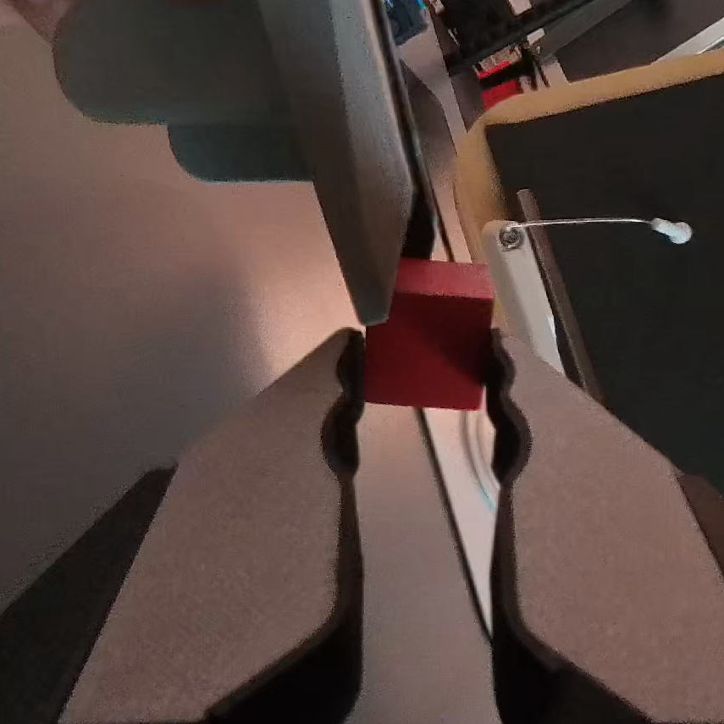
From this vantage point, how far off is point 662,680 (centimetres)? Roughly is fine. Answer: 6 cm
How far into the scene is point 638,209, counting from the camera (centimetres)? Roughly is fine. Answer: 33 cm
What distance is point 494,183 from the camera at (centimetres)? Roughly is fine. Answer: 33 cm
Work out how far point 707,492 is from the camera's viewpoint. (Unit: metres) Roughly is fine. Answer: 0.09 m
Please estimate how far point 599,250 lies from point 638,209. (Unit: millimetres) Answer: 30 mm
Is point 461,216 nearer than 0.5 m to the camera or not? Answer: Yes
